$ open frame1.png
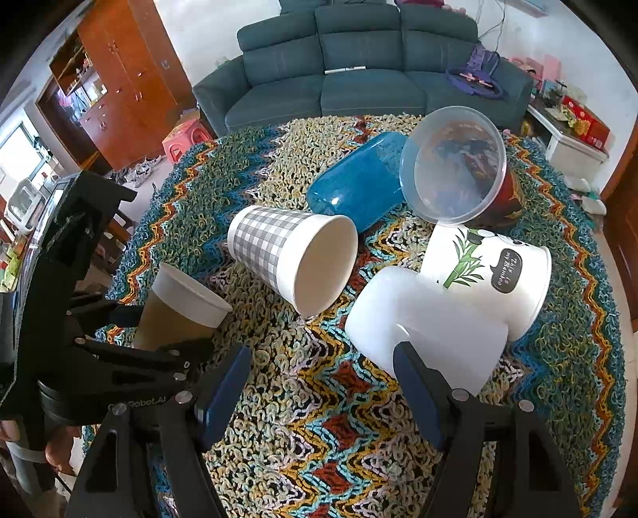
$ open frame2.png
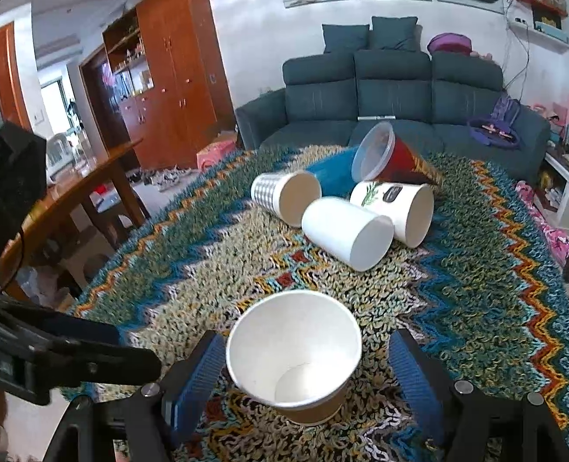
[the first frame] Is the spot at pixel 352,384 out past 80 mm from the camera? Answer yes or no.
yes
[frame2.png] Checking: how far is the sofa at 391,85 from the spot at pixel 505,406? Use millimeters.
2176
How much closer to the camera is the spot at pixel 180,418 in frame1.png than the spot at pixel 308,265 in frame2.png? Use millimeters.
239
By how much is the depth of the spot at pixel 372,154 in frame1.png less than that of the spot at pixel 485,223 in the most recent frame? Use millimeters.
110
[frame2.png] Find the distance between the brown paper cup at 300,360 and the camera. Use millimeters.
175
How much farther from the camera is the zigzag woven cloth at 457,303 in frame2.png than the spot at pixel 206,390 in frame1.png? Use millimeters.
139
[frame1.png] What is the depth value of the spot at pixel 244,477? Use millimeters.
139
